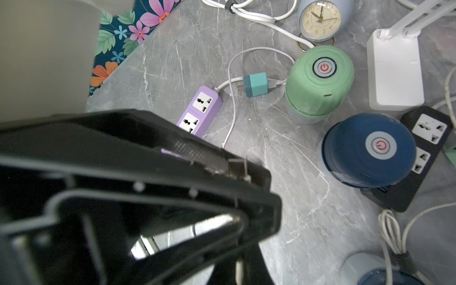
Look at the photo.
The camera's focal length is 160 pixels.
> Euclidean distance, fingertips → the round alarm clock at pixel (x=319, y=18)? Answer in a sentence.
The distance from the fingertips to the round alarm clock at pixel (x=319, y=18) is 33.3 centimeters.
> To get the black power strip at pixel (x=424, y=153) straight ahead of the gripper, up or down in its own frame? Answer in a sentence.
In the gripper's frame, the vertical direction toward the black power strip at pixel (x=424, y=153) is down.
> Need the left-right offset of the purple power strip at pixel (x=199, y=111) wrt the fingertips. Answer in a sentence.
The lateral shift required before the jaws line up with the purple power strip at pixel (x=199, y=111) is 7.5 centimeters to the left.
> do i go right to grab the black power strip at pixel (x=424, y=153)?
yes
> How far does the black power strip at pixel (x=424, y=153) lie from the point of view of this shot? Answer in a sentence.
The depth of the black power strip at pixel (x=424, y=153) is 23.4 centimeters.
